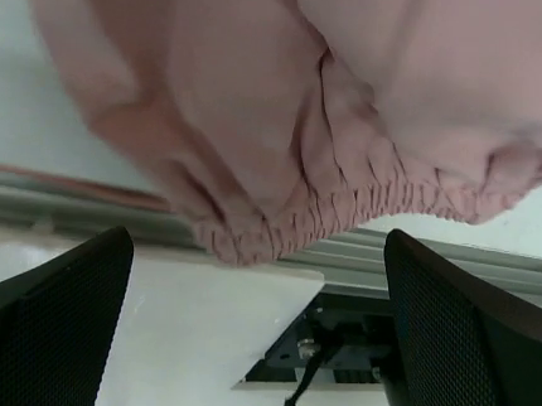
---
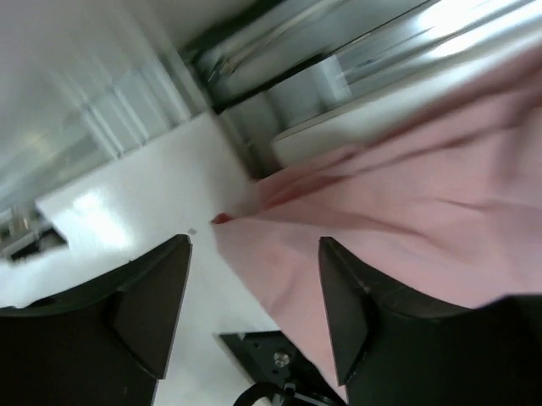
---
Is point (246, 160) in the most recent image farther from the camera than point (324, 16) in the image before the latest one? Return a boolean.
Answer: True
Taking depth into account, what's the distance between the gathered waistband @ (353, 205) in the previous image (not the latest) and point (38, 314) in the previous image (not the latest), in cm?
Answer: 13.6 centimeters
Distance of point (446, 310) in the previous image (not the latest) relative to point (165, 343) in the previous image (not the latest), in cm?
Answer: 20.7 centimeters
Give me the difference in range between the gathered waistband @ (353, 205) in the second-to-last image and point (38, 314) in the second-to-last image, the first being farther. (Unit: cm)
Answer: 11.0 centimeters
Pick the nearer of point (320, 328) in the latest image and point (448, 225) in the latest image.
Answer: Point (448, 225) in the latest image
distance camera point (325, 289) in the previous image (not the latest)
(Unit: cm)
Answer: 26.7 centimeters
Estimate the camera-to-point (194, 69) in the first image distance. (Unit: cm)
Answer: 15.2 centimeters
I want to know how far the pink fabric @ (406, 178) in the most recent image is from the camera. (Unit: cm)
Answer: 18.1 centimeters
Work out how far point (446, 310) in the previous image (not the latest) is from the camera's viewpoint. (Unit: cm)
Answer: 9.6 centimeters
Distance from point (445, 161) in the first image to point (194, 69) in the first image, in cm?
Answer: 10.2 centimeters
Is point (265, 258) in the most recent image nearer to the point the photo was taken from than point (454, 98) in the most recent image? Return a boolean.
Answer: False
